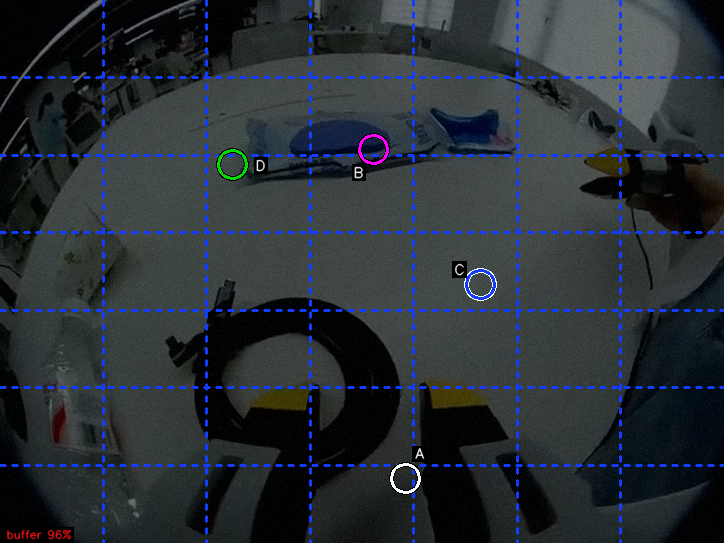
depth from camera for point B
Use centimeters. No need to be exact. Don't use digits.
twenty-five centimetres
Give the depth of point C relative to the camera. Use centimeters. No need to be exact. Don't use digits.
seventeen centimetres
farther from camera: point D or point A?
point D
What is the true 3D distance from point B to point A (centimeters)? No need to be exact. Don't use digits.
twenty-eight centimetres
